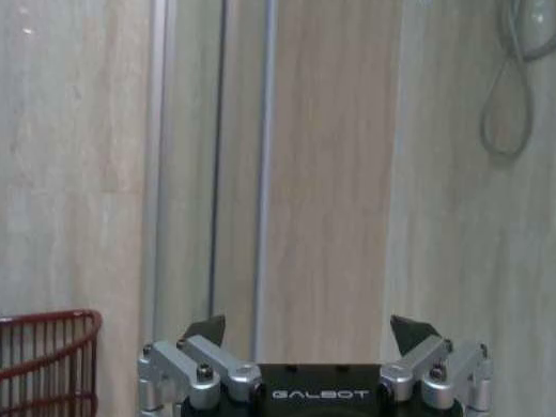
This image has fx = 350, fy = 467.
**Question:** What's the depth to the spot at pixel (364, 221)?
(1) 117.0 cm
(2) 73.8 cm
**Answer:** (1) 117.0 cm

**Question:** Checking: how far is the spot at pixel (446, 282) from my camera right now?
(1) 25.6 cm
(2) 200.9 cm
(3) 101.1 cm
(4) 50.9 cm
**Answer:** (3) 101.1 cm

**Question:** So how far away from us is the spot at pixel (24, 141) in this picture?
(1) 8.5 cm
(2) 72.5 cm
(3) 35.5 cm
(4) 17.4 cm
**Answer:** (2) 72.5 cm

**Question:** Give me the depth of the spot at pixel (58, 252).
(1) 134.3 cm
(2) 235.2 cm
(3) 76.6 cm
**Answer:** (3) 76.6 cm

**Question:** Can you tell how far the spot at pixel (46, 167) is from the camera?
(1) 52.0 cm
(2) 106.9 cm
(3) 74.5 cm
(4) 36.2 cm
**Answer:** (3) 74.5 cm

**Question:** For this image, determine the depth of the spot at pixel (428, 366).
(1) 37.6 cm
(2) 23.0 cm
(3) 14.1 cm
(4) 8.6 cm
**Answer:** (3) 14.1 cm

